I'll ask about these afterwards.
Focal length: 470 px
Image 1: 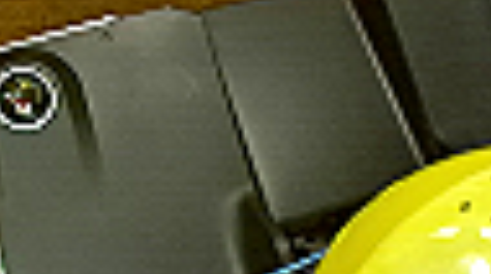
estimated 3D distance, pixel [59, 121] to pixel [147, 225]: 0.12 m
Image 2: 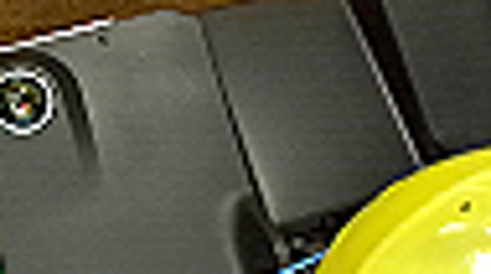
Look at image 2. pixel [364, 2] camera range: 0.53 m
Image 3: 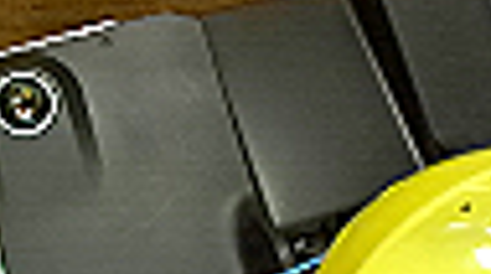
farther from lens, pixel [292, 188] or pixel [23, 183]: pixel [292, 188]
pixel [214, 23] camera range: 0.52 m
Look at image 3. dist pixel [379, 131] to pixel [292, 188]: 0.12 m
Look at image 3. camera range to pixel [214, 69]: 0.45 m
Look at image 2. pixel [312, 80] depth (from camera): 0.51 m
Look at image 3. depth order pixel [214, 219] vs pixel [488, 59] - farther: pixel [488, 59]
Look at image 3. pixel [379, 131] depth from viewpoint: 0.51 m
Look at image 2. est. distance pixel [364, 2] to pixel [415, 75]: 0.10 m
